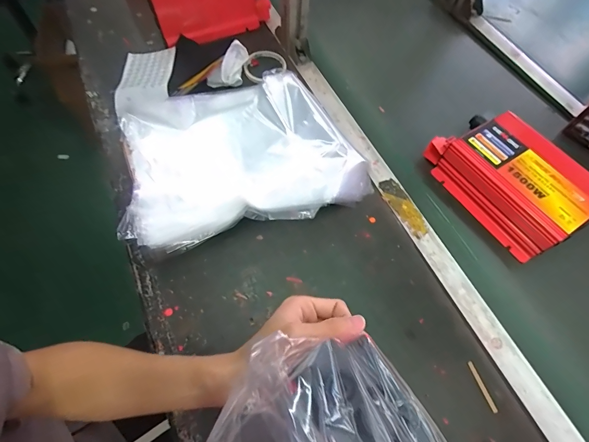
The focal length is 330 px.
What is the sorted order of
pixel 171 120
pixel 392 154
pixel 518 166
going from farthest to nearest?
pixel 392 154
pixel 171 120
pixel 518 166

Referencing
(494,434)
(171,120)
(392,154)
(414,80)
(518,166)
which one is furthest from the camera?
(392,154)

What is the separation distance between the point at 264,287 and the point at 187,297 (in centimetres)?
10.7

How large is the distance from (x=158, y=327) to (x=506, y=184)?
21.26 inches

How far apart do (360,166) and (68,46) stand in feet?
4.227

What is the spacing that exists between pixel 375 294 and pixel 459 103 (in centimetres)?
69.5

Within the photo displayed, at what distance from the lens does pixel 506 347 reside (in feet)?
1.428

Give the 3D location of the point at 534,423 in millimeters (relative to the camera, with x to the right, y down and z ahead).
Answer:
(291, 246, 398)

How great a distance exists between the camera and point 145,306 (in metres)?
0.451

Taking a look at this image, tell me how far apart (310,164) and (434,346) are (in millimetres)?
315

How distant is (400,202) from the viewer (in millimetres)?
536

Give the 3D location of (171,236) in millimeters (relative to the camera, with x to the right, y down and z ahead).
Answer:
(-171, 22, 455)

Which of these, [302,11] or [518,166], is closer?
[518,166]

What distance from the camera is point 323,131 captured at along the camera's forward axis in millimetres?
544

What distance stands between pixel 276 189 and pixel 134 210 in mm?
204

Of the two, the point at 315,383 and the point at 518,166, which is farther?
the point at 518,166

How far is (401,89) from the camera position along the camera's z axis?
0.906 meters

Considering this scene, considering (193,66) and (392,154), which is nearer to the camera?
(193,66)

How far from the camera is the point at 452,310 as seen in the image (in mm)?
457

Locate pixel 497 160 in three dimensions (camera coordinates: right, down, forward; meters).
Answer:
(0.312, -0.094, 0.506)

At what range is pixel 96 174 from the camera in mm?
1564

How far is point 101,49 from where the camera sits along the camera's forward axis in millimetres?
721

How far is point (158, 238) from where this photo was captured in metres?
0.452
